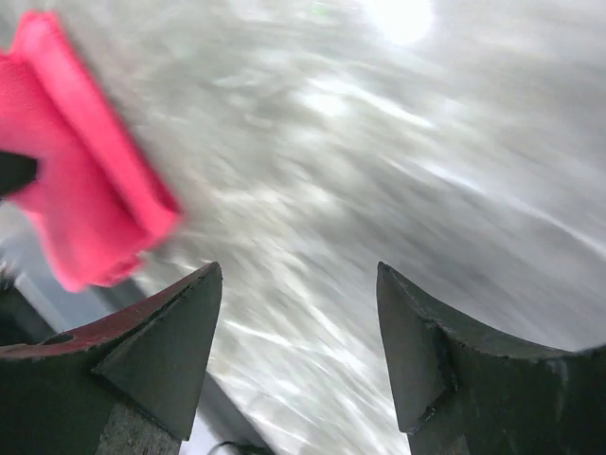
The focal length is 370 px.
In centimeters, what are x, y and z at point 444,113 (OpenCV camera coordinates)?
(4.1, -3.5, 11.4)

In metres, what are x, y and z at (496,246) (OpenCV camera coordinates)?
(0.064, 0.007, 0.127)

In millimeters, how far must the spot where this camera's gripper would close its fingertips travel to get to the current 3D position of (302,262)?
45

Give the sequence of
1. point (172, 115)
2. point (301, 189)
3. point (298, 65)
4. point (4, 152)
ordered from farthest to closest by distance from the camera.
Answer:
point (4, 152) → point (172, 115) → point (301, 189) → point (298, 65)

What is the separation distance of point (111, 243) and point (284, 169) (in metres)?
0.147

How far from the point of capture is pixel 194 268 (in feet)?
0.891

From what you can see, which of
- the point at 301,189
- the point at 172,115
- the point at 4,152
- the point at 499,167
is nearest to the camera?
the point at 499,167

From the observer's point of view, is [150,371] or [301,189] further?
[301,189]

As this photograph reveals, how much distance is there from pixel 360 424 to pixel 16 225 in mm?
543

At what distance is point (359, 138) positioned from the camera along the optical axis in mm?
136

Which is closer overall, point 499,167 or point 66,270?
point 499,167

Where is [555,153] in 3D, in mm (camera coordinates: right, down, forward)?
(68, -20, 103)

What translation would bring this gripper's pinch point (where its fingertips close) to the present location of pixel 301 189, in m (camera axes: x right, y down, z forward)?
(0.001, -0.035, 0.017)

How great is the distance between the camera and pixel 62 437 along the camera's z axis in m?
0.060

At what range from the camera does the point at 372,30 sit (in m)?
0.114

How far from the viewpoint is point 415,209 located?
0.454ft

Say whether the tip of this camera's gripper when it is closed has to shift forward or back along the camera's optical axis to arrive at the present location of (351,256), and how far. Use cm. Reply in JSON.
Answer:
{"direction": "forward", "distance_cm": 2.1}

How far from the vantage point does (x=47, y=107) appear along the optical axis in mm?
220

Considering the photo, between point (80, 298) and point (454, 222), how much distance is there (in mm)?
563

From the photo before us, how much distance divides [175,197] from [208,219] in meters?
0.029

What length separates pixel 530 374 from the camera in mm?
45

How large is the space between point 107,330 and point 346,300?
12.6cm

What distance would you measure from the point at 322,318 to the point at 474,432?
0.149m

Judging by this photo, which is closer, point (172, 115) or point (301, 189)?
point (301, 189)

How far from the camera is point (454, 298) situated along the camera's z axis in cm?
14.9

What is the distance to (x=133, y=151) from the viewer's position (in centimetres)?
22.4

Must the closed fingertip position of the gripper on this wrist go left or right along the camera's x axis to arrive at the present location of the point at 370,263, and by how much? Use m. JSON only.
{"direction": "right", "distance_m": 0.032}
